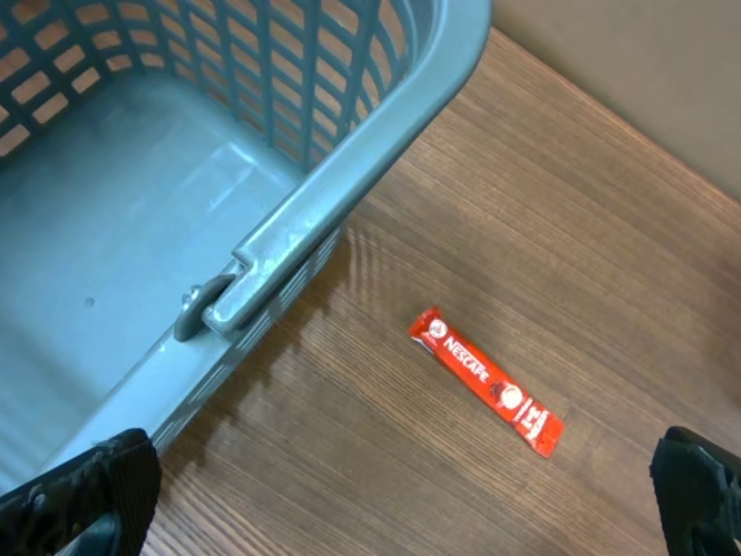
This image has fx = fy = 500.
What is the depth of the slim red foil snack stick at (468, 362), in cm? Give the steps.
Physical span ≈ 15.6 cm
Endpoints: (418, 317), (555, 442)
Span in the image = √((555 - 418)² + (442 - 317)²) = 185 px
Depth = focal length · physical span / span in the image = 500 · 15.6 / 185 = 42.2 cm
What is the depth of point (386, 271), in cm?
43.9
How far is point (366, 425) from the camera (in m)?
0.403
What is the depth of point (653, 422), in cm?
44.1
